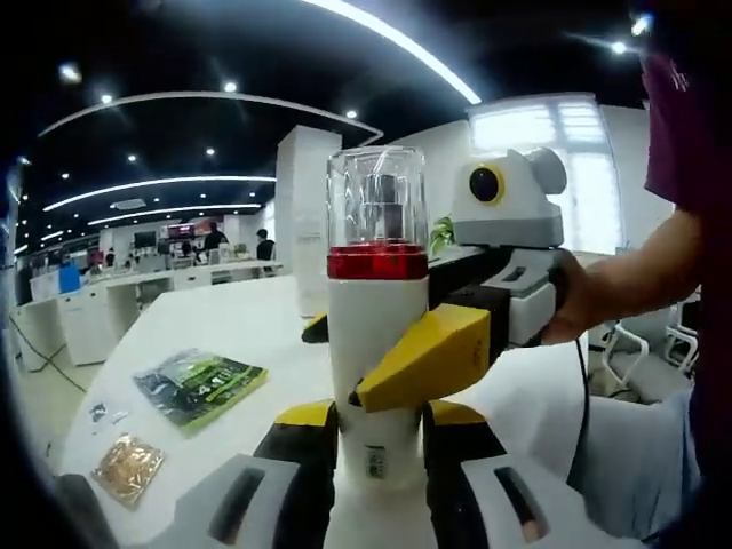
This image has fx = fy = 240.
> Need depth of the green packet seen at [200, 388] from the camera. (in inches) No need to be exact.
The green packet seen at [200, 388] sits about 7 inches away.
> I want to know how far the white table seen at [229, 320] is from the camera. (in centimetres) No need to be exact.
40 centimetres or so.
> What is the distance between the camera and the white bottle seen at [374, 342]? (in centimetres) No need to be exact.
I'd say 8 centimetres.
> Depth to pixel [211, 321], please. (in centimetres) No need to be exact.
39 centimetres.
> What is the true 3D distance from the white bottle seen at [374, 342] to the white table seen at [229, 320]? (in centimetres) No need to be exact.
It comes to 43 centimetres.
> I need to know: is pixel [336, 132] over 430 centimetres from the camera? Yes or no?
No.
